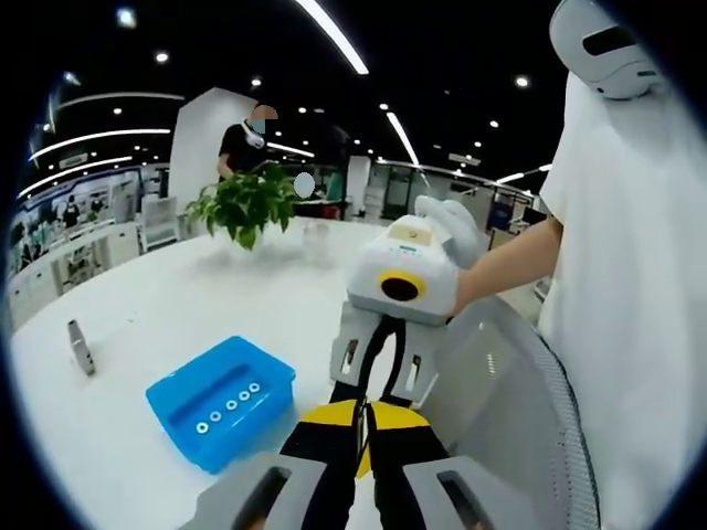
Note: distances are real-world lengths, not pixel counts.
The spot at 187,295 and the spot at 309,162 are 4.6 m apart.
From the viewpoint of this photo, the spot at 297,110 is 3.2 m away.
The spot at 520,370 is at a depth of 0.2 m.
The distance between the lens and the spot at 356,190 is 5.2 m.
